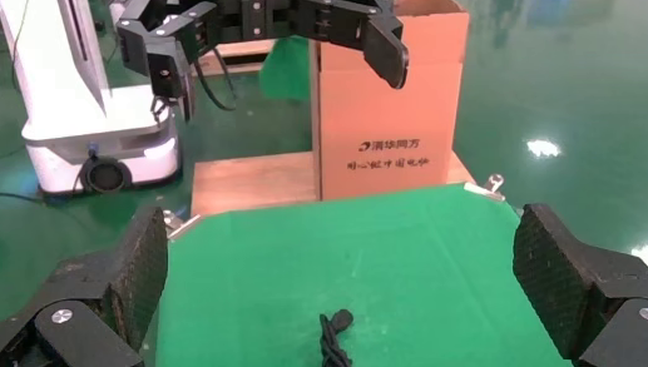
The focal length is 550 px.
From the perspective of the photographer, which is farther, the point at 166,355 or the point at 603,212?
the point at 603,212

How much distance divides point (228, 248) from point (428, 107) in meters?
0.92

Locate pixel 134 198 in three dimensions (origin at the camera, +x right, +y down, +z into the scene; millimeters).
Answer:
(-805, 64, 2296)

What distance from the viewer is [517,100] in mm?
2608

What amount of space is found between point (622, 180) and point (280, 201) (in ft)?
4.18

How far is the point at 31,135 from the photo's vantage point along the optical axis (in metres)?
2.16

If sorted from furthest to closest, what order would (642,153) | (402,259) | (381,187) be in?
(642,153) → (381,187) → (402,259)

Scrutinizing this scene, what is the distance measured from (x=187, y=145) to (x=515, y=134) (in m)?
1.48

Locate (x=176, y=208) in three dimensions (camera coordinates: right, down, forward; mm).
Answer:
(-601, 102, 2197)

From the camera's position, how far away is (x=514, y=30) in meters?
3.38

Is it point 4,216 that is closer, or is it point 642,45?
point 4,216

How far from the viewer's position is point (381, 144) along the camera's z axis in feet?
5.49

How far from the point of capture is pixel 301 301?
78.0 cm

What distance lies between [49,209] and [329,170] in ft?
4.19

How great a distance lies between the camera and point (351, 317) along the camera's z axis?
2.437 ft

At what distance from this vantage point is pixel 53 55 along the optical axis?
2.06 meters

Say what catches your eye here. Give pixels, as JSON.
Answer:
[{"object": "printed cardboard carton", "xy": [389, 95]}]

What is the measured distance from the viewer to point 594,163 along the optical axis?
2.13 m
